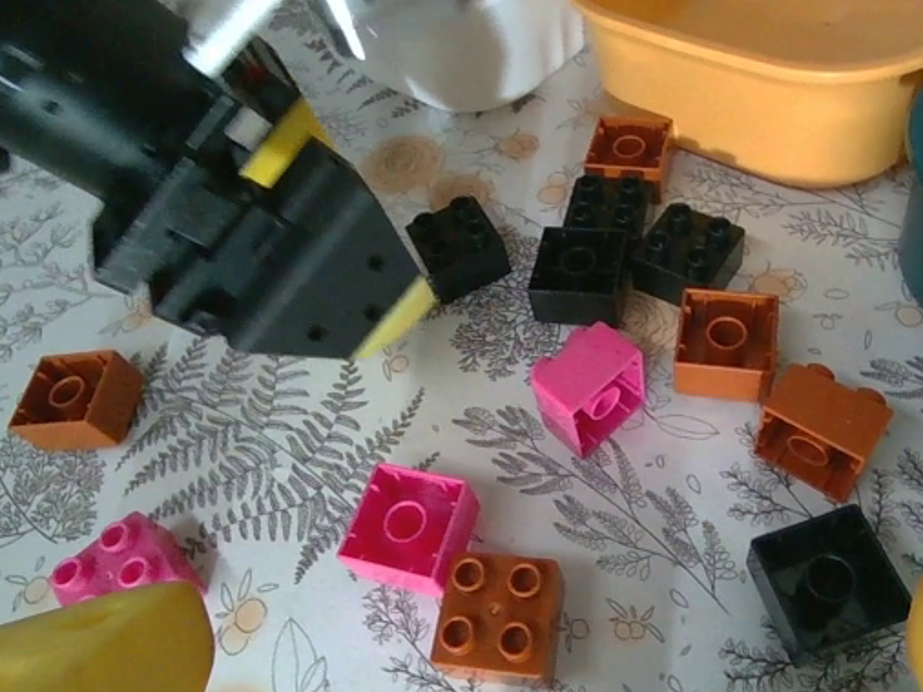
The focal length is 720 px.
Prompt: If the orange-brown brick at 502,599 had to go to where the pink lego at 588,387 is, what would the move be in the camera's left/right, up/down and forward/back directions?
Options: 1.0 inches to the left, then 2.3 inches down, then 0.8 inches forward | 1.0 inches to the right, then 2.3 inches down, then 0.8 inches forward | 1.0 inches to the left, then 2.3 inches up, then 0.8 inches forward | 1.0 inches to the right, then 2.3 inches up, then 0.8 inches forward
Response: 1.0 inches to the right, then 2.3 inches up, then 0.8 inches forward

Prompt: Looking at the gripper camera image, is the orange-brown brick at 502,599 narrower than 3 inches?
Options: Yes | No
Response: Yes

